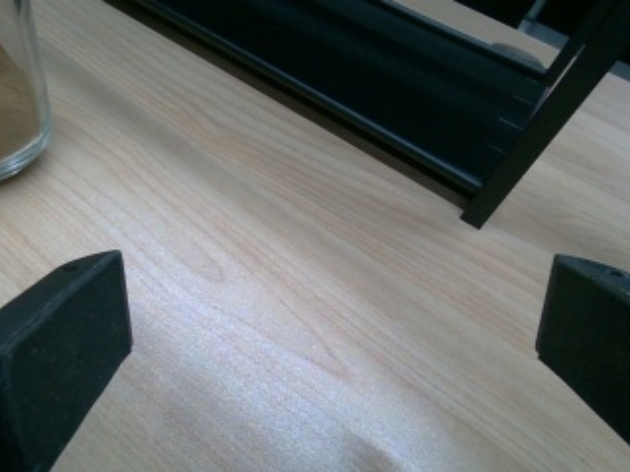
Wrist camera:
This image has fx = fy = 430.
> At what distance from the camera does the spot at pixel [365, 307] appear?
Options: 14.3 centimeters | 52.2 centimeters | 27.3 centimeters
14.3 centimeters
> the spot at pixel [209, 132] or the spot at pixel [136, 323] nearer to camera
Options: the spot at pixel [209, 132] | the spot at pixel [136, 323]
the spot at pixel [136, 323]
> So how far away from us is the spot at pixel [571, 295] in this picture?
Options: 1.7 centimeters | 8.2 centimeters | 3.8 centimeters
8.2 centimeters
